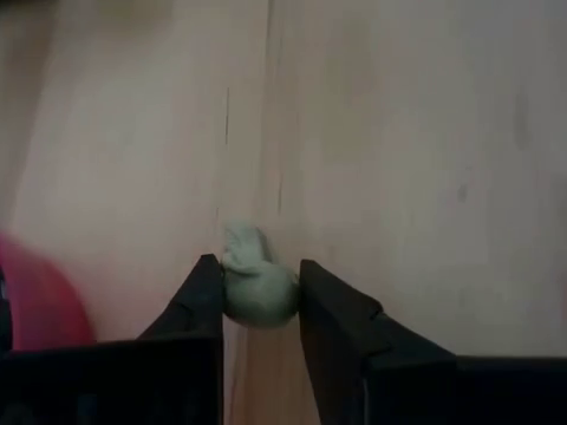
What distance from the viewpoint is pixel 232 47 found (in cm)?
16.7

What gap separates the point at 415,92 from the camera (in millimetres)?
143

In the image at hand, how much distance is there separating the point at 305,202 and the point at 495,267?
61 mm

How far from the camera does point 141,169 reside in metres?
0.154

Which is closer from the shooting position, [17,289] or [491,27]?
[17,289]

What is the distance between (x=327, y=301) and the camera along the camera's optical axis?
77 millimetres

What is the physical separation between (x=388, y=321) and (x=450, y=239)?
0.215ft

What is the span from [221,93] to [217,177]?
3.9cm

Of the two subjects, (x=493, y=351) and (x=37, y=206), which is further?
(x=37, y=206)

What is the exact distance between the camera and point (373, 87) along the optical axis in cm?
14.7

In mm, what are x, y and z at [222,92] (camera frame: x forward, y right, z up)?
(160, -26, 50)

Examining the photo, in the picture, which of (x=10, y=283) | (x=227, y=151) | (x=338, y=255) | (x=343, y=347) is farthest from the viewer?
(x=227, y=151)

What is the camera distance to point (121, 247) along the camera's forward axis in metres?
0.144

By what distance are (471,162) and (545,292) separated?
4.4 centimetres

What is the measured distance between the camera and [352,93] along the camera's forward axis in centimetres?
14.8

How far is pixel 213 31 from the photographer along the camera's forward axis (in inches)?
6.79

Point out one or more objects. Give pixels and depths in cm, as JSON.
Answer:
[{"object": "whitish-grey trinket", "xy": [256, 287], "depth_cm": 10.0}]

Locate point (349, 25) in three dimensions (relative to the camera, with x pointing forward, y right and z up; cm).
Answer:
(15.9, 2.6, 7.7)
